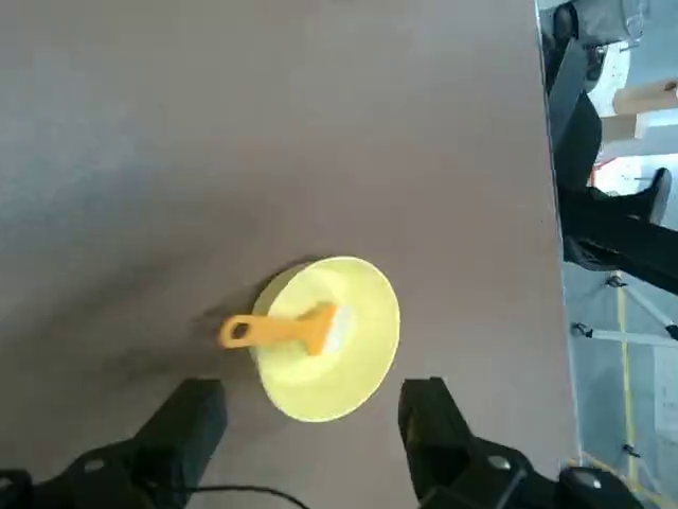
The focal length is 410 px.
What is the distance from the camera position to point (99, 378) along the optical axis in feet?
0.80

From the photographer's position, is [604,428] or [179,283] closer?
[179,283]

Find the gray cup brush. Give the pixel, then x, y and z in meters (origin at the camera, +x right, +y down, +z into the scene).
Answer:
(281,330), at (-0.040, 0.047, 0.268)

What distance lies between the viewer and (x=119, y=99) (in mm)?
233

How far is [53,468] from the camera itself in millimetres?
235

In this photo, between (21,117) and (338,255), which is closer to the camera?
(21,117)

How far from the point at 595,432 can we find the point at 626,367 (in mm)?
441

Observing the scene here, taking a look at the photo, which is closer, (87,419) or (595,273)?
(87,419)

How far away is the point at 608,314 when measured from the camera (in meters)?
2.33

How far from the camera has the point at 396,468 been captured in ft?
1.34

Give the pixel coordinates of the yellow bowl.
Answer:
(360,345)

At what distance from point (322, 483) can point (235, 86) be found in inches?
12.77

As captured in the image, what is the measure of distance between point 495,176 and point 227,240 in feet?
0.99

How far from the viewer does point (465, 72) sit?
1.301 feet

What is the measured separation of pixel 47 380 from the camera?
0.750ft

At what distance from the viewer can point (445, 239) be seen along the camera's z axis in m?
0.41

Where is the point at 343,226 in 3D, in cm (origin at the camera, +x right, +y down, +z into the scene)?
(0.1, -2.6, 33.4)

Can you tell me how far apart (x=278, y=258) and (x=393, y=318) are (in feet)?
0.33

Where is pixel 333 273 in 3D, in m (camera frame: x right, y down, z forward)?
(-0.007, 0.011, 0.314)
